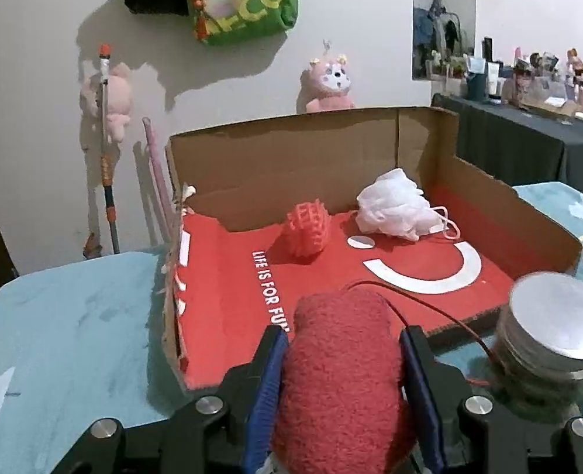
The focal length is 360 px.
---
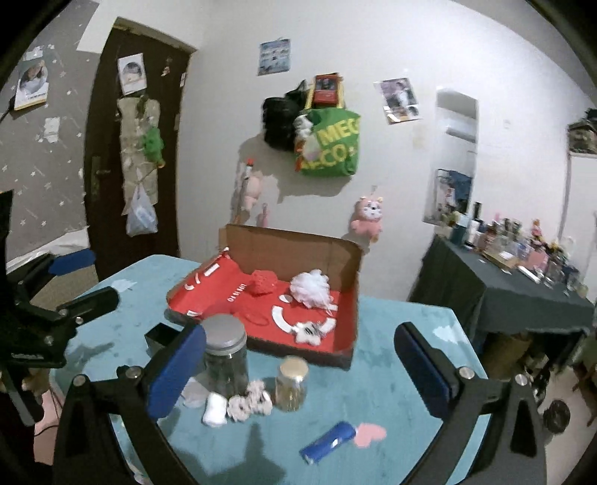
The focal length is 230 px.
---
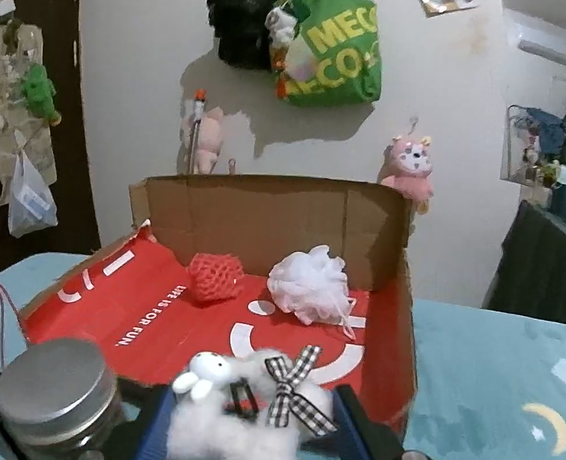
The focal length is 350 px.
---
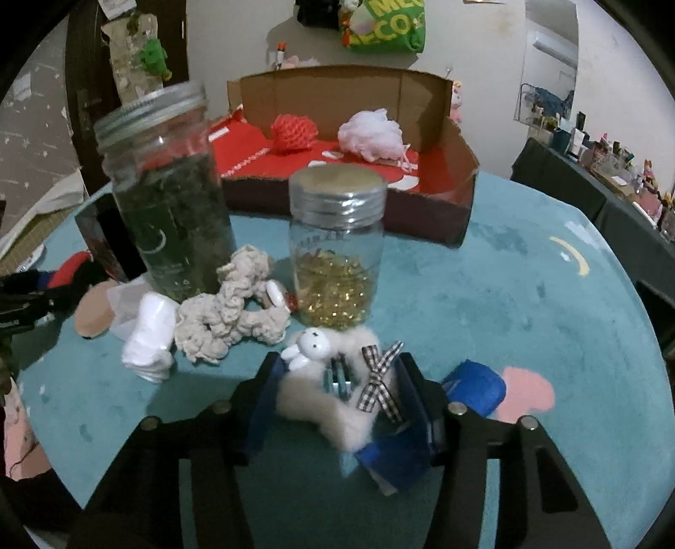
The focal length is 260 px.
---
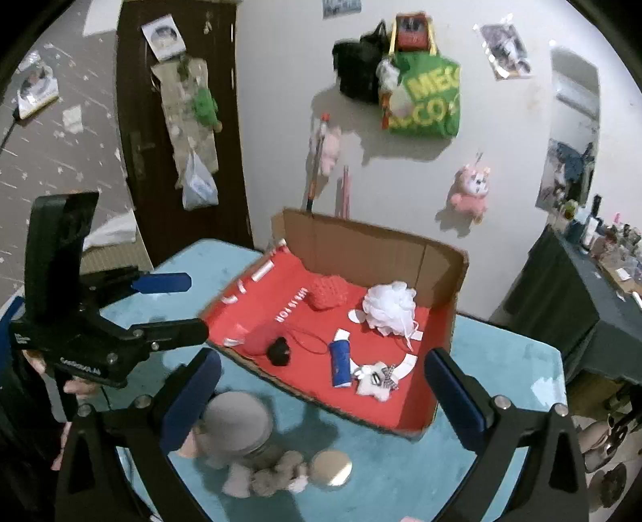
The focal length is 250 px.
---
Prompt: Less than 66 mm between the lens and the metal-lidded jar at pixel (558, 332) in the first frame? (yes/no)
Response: no

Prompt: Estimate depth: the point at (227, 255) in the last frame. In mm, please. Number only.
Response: 612

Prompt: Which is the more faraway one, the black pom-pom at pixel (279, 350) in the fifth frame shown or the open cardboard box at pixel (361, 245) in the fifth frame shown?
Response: open cardboard box

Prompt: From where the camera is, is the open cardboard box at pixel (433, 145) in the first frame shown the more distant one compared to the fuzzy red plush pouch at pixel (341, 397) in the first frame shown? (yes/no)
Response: yes

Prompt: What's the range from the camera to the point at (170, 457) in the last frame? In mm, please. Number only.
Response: 203

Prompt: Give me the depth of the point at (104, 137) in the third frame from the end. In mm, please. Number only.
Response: 1452

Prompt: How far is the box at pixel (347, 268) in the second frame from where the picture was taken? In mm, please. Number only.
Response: 554

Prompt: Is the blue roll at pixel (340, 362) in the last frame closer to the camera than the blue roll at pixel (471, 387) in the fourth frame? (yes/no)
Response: no

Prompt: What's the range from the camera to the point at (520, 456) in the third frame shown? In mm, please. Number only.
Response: 193

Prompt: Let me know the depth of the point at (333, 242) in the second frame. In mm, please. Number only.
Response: 541

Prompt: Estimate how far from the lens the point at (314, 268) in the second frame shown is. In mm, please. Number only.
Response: 577

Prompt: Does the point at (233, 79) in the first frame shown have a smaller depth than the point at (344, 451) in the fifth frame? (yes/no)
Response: no

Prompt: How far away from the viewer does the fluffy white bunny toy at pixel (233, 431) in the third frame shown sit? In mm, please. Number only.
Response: 94

